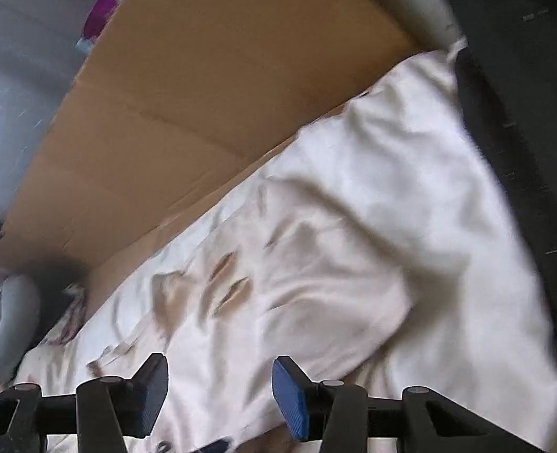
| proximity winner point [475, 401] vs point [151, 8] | Point [475, 401] |
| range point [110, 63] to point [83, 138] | 16 centimetres |
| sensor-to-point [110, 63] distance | 30 centimetres |
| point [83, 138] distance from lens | 43 centimetres |
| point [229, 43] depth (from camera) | 30 centimetres |
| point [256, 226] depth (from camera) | 34 centimetres |
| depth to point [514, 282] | 16 centimetres |
